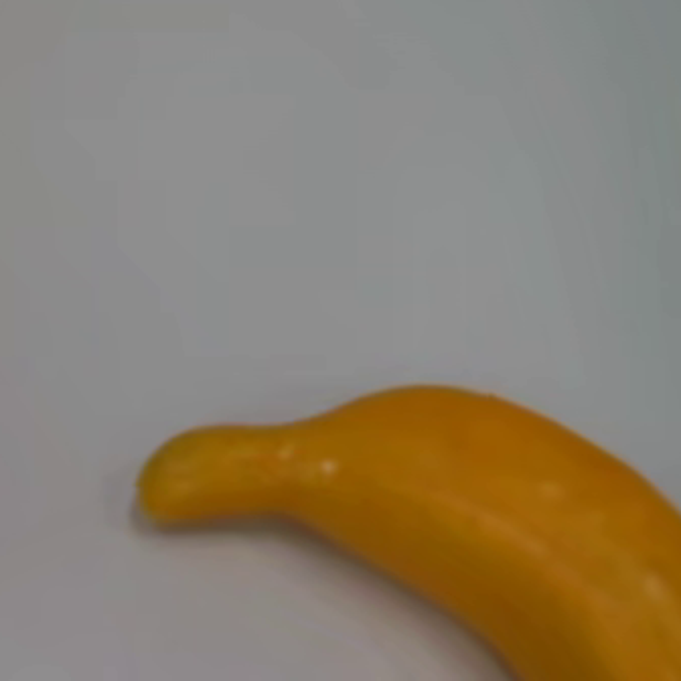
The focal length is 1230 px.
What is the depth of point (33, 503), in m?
0.22
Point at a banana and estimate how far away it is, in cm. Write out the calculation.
Location: (509, 527)
Opposite edges: (456, 615), (542, 416)
Size in pixels = √((542 - 456)² + (615 - 416)²) = 217 px
Physical size ≈ 3.9 cm
Distance = focal length × physical size / size in pixels = 1230 × 3.9 / 217 = 22.1 cm
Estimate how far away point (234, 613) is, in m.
0.22
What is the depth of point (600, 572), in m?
0.21
